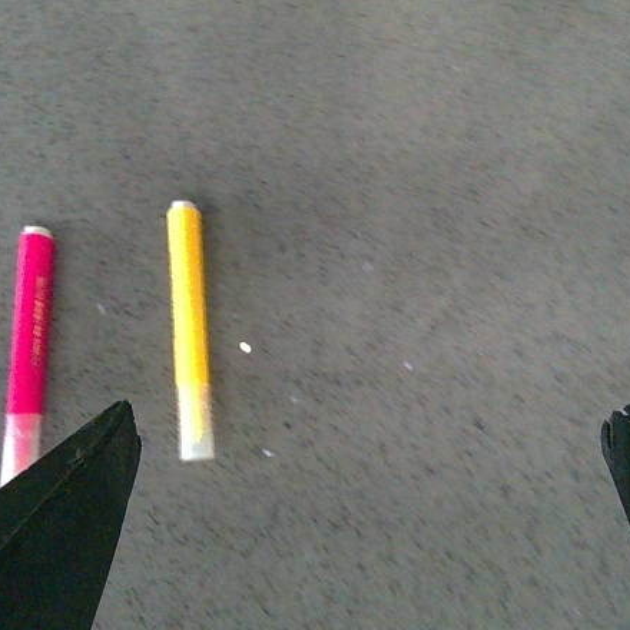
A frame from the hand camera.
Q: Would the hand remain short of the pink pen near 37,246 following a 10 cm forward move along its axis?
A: Yes
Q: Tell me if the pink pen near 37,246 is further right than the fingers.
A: No
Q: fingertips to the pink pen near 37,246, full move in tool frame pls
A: Left: 15.7 cm, down: 6.0 cm, forward: 19.7 cm
